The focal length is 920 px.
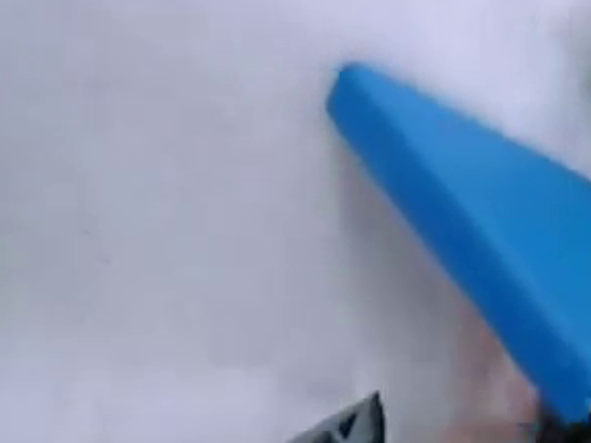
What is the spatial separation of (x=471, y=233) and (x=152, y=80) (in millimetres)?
44

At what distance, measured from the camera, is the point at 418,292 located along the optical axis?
120 mm

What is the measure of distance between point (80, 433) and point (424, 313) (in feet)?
0.175

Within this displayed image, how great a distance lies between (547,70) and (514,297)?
0.101ft

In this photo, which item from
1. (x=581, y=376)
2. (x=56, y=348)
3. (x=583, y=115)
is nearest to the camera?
(x=581, y=376)

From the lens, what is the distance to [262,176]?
0.385 feet

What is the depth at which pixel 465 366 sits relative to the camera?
0.123 meters

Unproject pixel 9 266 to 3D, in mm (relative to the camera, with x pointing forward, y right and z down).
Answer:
(128, -37, 6)

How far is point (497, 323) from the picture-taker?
0.304 feet

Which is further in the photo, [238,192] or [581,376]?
[238,192]

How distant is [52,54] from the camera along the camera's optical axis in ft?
0.379

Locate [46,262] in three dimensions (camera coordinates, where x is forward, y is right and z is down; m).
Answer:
(0.127, -0.032, 0.005)

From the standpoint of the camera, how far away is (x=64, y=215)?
124mm

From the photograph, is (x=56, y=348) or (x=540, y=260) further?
(x=56, y=348)

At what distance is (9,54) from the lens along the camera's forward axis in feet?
0.382

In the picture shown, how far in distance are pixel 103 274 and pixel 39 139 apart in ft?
0.062

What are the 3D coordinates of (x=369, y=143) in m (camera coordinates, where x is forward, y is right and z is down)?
(0.105, 0.008, -0.009)

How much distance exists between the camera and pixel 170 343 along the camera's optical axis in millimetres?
129

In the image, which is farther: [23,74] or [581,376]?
[23,74]

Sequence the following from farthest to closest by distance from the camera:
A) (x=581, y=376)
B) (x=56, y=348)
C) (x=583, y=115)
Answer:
(x=56, y=348)
(x=583, y=115)
(x=581, y=376)

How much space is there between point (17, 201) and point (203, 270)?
0.080 ft

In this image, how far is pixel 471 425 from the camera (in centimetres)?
12.5

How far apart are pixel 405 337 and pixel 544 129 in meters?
0.034
